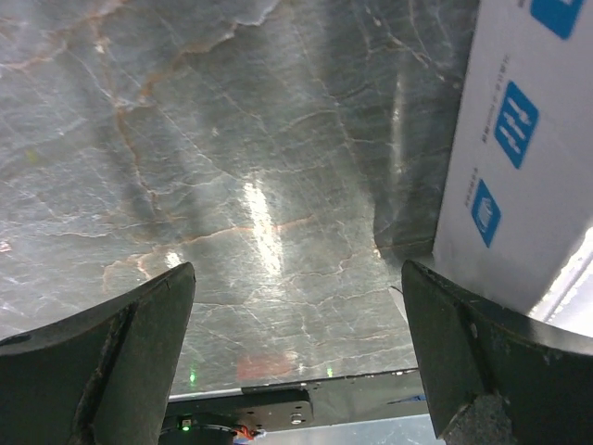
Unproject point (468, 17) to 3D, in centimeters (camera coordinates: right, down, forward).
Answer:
(4.4, -5.5, 9.5)

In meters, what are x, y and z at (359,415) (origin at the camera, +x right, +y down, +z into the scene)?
(0.056, 0.185, 0.347)

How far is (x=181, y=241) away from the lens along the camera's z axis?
5.99 inches

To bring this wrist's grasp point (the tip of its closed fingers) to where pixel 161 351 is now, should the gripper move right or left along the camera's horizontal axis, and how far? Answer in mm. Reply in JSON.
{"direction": "left", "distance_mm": 42}

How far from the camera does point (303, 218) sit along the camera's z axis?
0.15 m

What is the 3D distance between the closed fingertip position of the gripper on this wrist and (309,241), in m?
0.01

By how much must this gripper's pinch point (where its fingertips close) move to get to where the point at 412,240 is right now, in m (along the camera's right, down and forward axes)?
(0.052, -0.011, 0.014)

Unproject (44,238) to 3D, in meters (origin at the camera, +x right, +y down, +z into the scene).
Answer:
(-0.104, 0.006, 0.144)

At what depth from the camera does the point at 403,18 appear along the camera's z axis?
9.4 cm

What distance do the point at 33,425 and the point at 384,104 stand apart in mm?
114

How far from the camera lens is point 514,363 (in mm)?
71

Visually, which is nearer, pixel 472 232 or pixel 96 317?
pixel 96 317

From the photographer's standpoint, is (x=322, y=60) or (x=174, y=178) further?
(x=174, y=178)

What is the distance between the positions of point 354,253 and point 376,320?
7.0 centimetres

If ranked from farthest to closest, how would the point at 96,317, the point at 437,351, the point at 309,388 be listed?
1. the point at 309,388
2. the point at 437,351
3. the point at 96,317

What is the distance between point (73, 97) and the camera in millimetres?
103

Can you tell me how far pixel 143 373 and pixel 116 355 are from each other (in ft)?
0.06

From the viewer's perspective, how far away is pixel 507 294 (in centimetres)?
10.1

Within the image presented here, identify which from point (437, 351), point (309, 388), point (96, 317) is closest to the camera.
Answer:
point (96, 317)

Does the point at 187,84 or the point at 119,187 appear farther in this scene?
the point at 119,187

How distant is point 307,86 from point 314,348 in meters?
0.18

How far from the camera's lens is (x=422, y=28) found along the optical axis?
0.10 meters

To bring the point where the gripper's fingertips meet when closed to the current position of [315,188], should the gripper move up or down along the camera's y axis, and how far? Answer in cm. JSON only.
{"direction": "up", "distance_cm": 3.2}

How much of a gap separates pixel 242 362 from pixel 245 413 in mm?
84

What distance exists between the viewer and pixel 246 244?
6.16 inches

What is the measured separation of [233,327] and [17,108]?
14.8 centimetres

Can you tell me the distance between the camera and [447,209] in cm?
14.0
